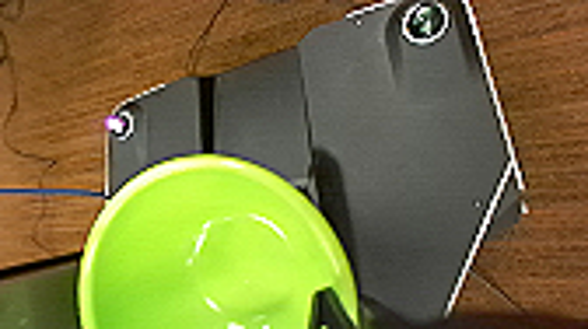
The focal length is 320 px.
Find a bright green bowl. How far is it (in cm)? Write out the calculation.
Position in the image: (211, 250)
Edges: (89, 241), (334, 241)
Size in pixels = 334 - 89 = 245 px
True size ≈ 11.7 cm
Depth = focal length * true size / size in pixels = 320 * 11.7 / 245 = 15.3 cm
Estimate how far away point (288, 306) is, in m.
0.159
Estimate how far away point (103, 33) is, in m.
0.925
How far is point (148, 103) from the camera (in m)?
0.592
